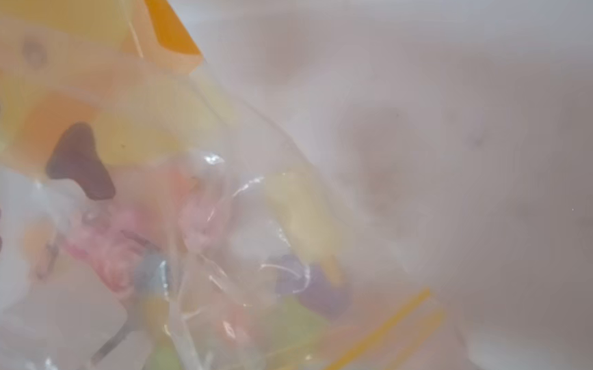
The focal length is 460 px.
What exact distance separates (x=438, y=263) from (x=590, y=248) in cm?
3.5

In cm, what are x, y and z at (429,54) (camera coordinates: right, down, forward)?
(3.9, -3.6, 15.1)

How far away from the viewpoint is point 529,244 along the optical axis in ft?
0.43

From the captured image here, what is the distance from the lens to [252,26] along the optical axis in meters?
0.19

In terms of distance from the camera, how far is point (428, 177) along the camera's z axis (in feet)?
0.48

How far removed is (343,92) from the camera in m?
0.16

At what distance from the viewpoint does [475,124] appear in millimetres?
141

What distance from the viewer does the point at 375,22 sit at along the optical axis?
16.2 centimetres

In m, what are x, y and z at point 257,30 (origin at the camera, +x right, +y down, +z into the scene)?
(-0.017, -0.057, 0.188)

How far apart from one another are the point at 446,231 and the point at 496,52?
0.05 meters

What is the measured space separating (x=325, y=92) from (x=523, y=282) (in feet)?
0.27

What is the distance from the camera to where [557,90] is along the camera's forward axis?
13.2 cm

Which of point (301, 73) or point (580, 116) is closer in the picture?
point (580, 116)

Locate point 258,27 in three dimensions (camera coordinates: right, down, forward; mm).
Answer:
(-16, -58, 188)

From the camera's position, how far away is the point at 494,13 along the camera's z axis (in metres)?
0.14

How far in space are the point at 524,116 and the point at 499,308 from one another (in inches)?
1.90

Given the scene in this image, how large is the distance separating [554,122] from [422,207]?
38 millimetres

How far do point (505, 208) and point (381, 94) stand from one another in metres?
0.05

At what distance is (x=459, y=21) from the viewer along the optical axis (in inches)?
5.83
